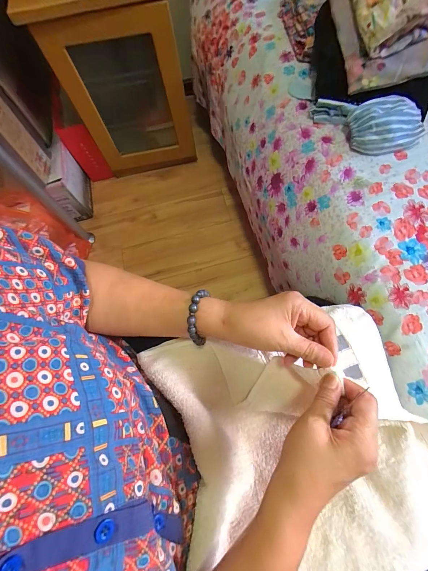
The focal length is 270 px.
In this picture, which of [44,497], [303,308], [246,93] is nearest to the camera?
[44,497]

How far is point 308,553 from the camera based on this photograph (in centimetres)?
29.1

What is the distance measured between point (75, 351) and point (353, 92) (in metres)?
0.601

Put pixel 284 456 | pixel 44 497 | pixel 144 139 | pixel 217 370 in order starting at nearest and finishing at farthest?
pixel 44 497 < pixel 284 456 < pixel 217 370 < pixel 144 139

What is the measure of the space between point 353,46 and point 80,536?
721 millimetres

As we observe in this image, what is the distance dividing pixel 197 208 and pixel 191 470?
91.1 centimetres

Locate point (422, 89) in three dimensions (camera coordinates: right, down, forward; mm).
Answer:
(387, -364, 468)

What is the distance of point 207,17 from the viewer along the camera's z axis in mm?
744

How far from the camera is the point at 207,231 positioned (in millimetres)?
1011

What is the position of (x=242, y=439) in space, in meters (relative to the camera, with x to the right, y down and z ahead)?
(0.039, 0.198, 0.360)

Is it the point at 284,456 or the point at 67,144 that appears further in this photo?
the point at 67,144

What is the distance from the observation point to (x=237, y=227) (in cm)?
100.0

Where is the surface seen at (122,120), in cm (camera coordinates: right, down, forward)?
(-32.2, -59.0, 96.5)

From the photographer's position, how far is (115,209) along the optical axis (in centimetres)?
112.7

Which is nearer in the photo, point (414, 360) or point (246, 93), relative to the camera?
point (414, 360)

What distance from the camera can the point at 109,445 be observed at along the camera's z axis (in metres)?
0.222

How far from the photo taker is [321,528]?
0.300m

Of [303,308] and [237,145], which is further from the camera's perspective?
[237,145]

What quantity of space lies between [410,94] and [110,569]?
0.738 meters

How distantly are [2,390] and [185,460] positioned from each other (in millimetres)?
218

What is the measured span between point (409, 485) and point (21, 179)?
1.105m

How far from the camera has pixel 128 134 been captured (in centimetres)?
99.5

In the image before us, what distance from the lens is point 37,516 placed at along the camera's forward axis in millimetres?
185
